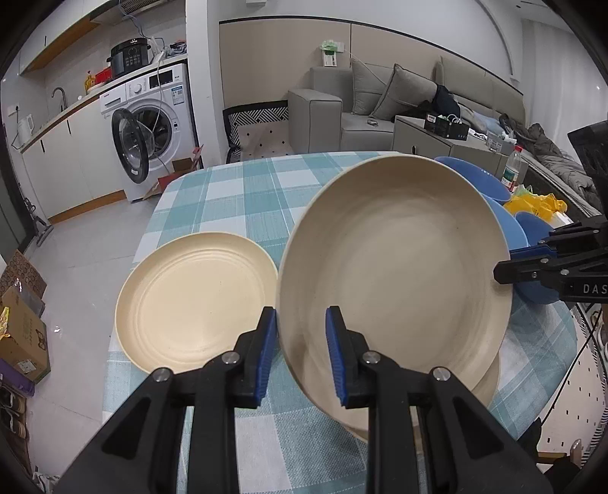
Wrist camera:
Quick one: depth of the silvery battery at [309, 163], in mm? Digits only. not in the image
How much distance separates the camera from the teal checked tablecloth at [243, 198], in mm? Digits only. 415
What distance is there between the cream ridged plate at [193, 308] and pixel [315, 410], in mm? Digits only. 169
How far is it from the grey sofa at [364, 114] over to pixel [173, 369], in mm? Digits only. 1832
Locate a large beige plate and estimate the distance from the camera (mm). [399, 266], 156 millimetres
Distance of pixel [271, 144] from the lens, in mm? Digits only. 1846
